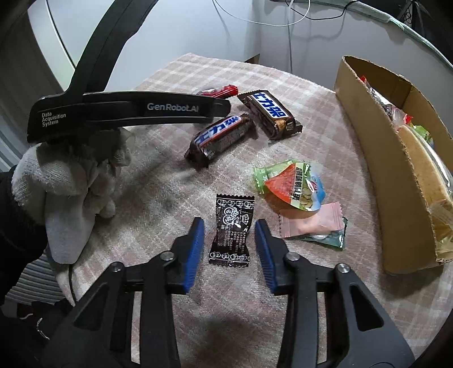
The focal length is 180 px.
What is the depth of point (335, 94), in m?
0.198
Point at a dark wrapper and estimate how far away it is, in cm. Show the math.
Location: (233, 210)
Edges: (228, 266), (234, 195)
Size in pixels = √((234 − 228)² + (266 − 195)²) = 71 px
Actual size ≈ 5.1 cm
Depth = focal length × actual size / size in pixels = 180 × 5.1 / 71 = 12.9 cm
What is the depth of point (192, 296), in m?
0.101
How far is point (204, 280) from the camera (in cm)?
10.7
